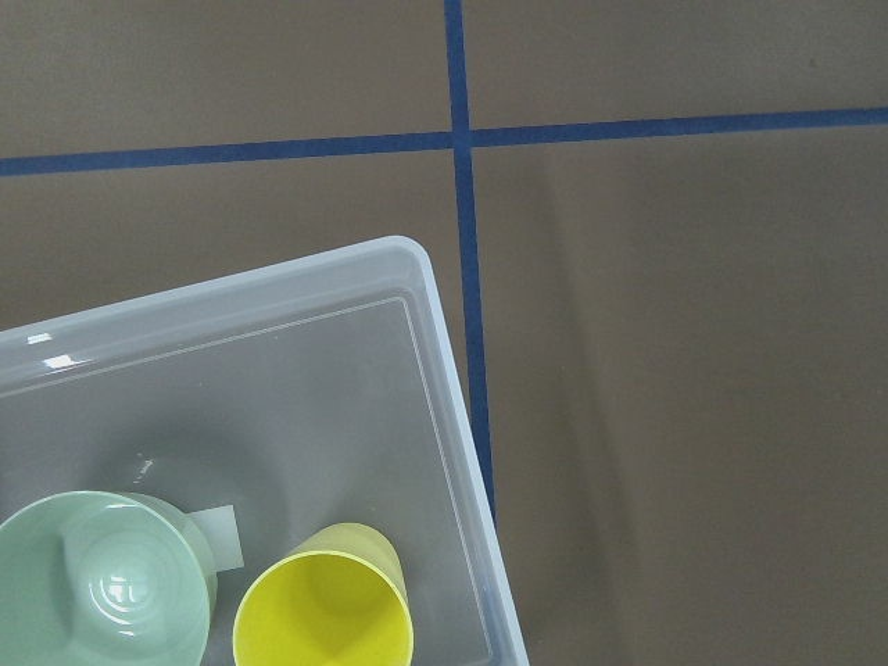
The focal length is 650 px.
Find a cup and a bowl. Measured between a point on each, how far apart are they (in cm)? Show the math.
Cup: pixel (322, 611), depth: about 35.0 cm
Bowl: pixel (103, 582), depth: about 34.8 cm
Offset across the image: about 12.0 cm
Depth offset = 35.0 - 34.8 = 0.2 cm
Total distance = sqrt(offset across the image^2 + depth offset^2) = sqrt(12.0^2 + 0.2^2) = 12.0 cm
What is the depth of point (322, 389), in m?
0.359
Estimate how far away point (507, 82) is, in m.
0.365
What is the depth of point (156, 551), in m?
0.350
